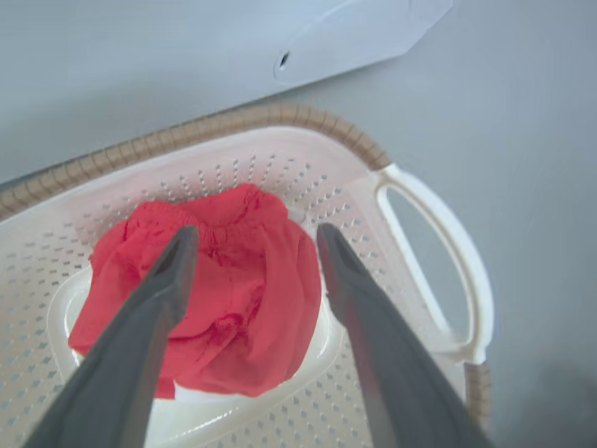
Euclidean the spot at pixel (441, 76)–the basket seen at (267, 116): 29.2 cm
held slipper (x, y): can't see any held slipper
